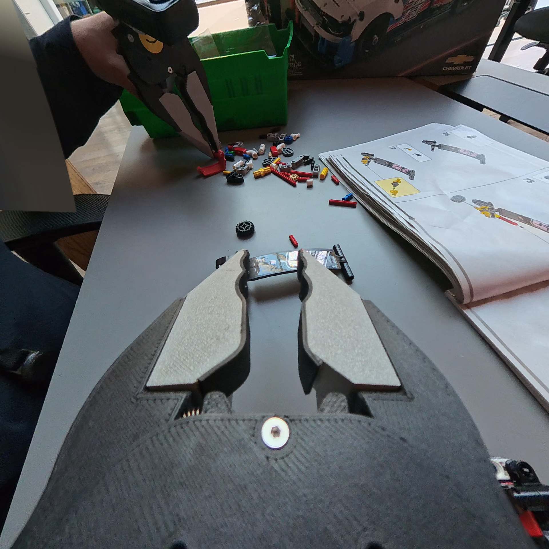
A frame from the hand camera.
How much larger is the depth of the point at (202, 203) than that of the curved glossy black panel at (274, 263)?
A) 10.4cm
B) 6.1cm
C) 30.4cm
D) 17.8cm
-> A
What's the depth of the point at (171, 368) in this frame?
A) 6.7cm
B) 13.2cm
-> A
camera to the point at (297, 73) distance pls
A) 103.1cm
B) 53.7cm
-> B
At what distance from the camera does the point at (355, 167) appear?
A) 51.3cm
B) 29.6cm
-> B
